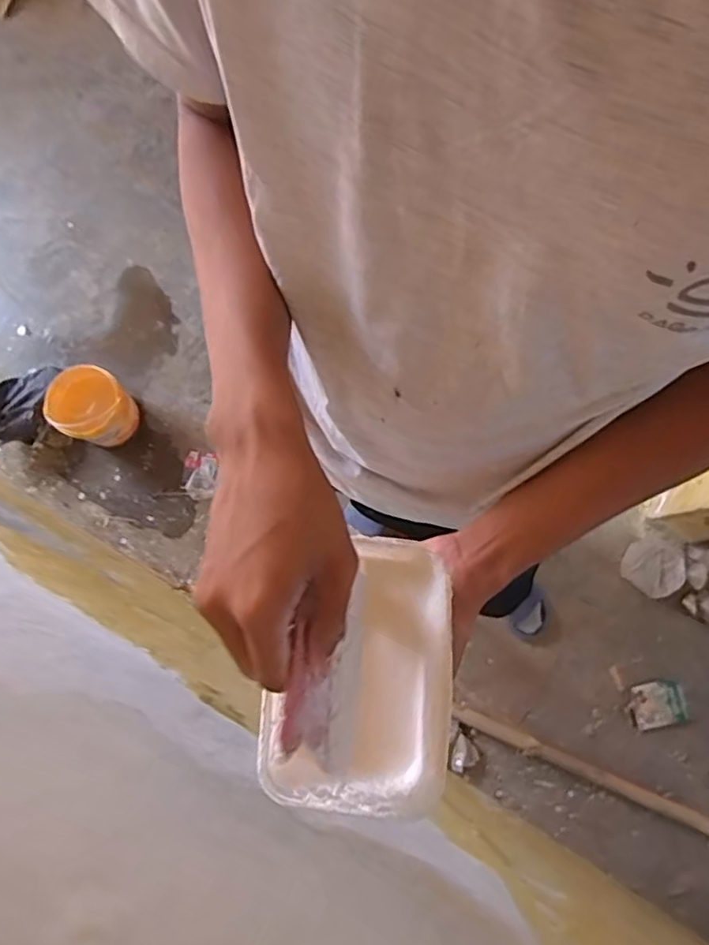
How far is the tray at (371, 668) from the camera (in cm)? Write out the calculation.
Edge pixels: (353, 536), (355, 815)
Real span ≈ 18.9 cm
Span in pixels = sqrt((355 - 353)^2 + (815 - 536)^2) = 279 px
Focal length ≈ 620 px
Distance = focal length * real span / span in pixels = 620 * 18.9 / 279 = 42.0 cm
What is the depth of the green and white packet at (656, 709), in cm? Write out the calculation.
Edge pixels: (627, 711), (685, 697)
Real span ≈ 13.3 cm
Span in pixels = sqrt((685 - 627)^2 + (711 - 697)^2) = 60 px
Distance = focal length * real span / span in pixels = 620 * 13.3 / 60 = 137.4 cm
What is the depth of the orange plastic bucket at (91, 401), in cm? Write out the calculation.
Edge pixels: (42, 409), (140, 410)
Real span ≈ 22.0 cm
Span in pixels = sqrt((140 - 42)^2 + (410 - 409)^2) = 98 px
Distance = focal length * real span / span in pixels = 620 * 22.0 / 98 = 139.2 cm
